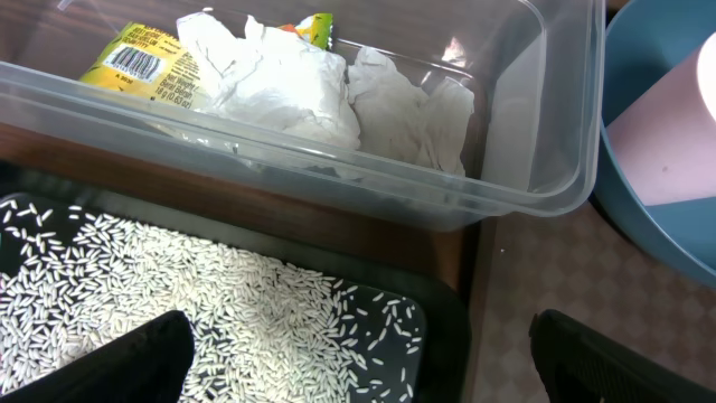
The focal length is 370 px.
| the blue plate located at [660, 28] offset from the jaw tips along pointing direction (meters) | 0.200 |
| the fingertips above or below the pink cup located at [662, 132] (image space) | below |
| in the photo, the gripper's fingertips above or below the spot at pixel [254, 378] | above |
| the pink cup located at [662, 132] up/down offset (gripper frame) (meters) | up: 0.025 |
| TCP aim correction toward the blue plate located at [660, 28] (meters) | right: 0.203, then up: 0.070 |
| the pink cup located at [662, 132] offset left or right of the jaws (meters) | right: 0.150 |
